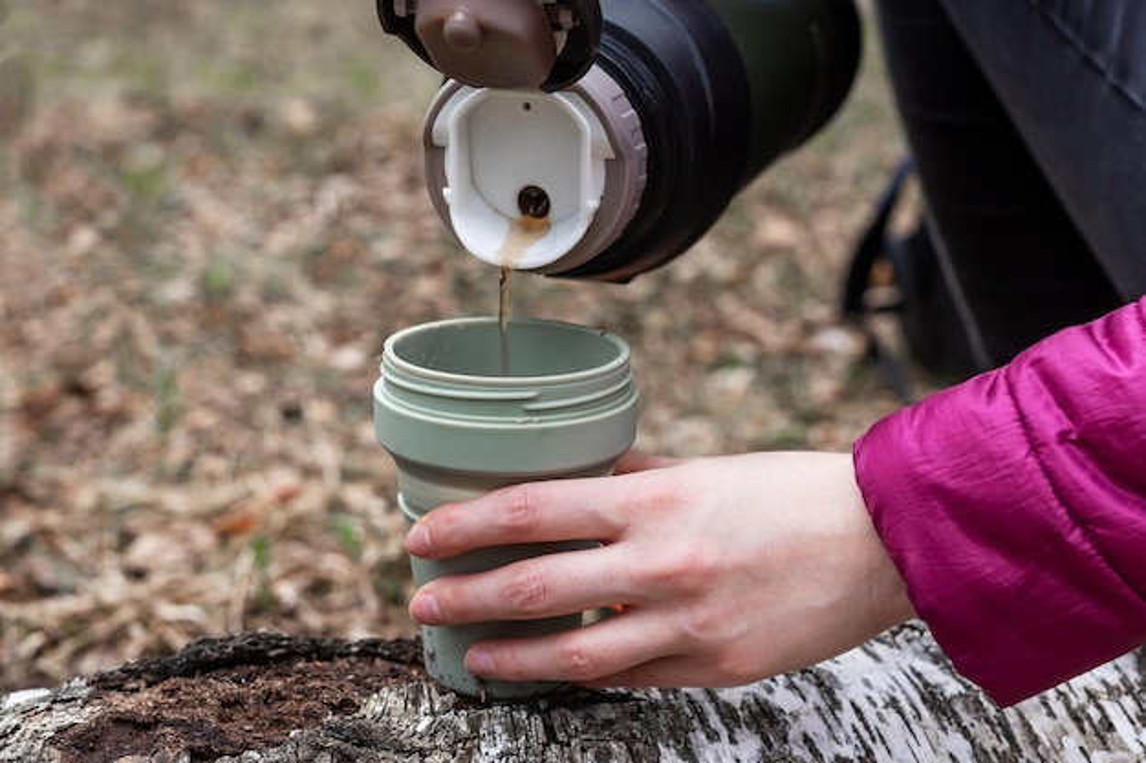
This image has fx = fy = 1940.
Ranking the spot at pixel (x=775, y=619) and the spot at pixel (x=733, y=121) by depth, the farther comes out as the spot at pixel (x=733, y=121).
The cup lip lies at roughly 660 millimetres from the camera.
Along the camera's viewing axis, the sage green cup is 666 millimetres out.
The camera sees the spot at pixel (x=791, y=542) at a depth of 642 millimetres.
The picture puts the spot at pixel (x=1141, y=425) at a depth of 595 millimetres.
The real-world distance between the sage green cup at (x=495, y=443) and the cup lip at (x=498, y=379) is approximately 23 millimetres.
